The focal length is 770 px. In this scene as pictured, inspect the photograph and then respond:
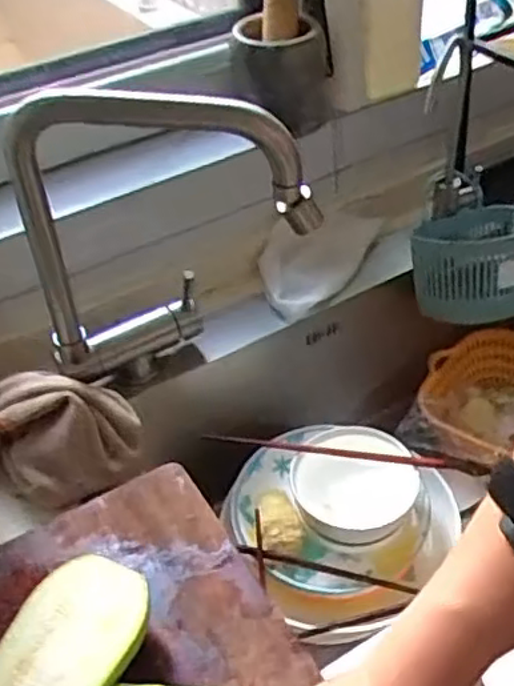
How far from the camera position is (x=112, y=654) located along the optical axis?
19.50 inches

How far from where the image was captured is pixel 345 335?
0.90 meters

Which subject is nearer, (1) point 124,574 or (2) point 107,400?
(1) point 124,574

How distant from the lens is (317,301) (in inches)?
33.46

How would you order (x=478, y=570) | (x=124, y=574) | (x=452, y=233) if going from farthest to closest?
1. (x=452, y=233)
2. (x=124, y=574)
3. (x=478, y=570)

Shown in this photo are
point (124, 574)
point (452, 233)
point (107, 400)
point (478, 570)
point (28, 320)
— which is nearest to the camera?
point (478, 570)

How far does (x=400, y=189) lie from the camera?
3.157ft

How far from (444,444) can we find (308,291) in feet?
0.79

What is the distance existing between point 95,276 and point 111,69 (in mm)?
211

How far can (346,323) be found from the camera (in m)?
0.89

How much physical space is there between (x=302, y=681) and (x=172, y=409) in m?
0.36

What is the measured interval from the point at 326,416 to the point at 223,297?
0.20 m

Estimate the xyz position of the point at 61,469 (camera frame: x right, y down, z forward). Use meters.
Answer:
(-0.166, 0.108, 0.657)

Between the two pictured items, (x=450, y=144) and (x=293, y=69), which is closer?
(x=293, y=69)

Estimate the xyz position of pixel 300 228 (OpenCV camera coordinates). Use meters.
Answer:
(0.034, -0.089, 0.607)

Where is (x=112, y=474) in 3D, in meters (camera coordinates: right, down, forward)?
(-0.129, 0.118, 0.683)

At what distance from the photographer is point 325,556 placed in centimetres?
76.2

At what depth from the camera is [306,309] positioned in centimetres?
84.4

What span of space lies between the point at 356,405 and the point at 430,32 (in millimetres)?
460

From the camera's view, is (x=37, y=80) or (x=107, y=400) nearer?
(x=107, y=400)

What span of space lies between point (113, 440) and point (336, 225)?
39.0 cm

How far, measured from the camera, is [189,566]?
0.59m

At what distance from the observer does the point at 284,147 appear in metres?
0.56
